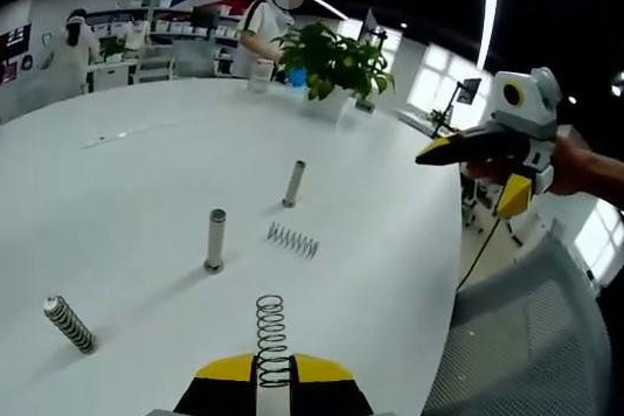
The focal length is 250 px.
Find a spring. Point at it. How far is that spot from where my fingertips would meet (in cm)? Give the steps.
Where the fingertips would meet: at (284, 357), depth ≈ 11.6 cm
Spring: at (300, 243), depth ≈ 25.6 cm
Ahead = object depth - fingertip depth = 25.6 - 11.6 = 14.0 cm
Right of the fingertips ≈ 2.1 cm
Down from the fingertips ≈ -5.7 cm
Distance = √(ahead² + right² + down²) = √(14.0² + 2.1² + (-5.7)²) = 15.3 cm
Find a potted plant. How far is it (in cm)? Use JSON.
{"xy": [342, 67], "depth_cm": 57.0}
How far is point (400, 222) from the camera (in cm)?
34.6
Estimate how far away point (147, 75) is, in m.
2.023
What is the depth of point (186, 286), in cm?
18.7
